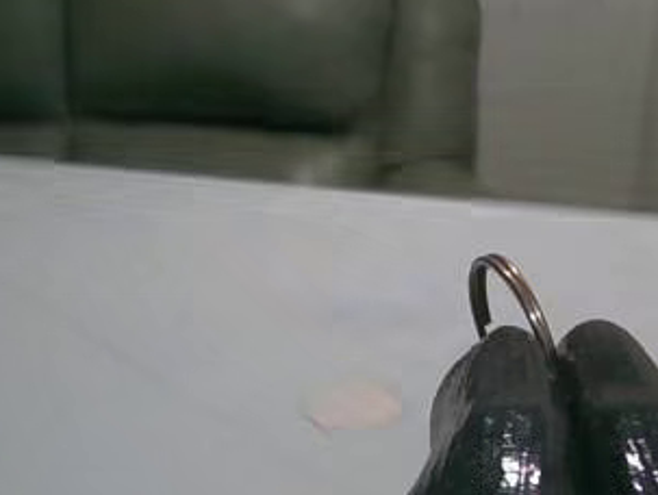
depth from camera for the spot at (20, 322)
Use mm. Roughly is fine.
524
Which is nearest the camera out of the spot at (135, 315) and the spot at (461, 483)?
spot at (461, 483)
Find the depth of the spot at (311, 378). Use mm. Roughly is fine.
464
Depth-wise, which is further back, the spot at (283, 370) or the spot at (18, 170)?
spot at (18, 170)
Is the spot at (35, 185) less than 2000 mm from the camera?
yes
